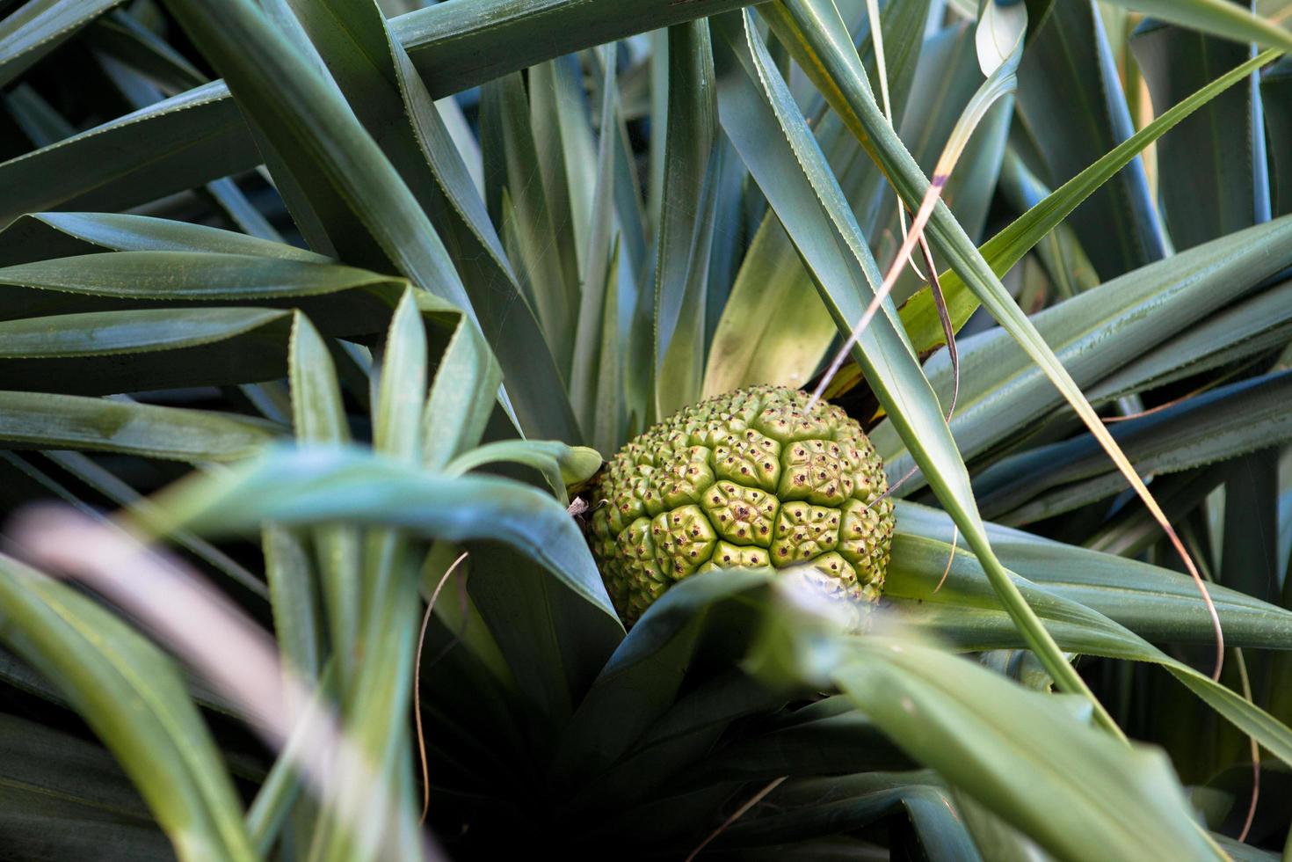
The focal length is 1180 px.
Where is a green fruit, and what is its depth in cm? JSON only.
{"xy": [742, 498], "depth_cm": 74.9}
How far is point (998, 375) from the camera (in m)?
0.965
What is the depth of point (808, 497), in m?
0.755
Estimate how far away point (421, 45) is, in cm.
71.5
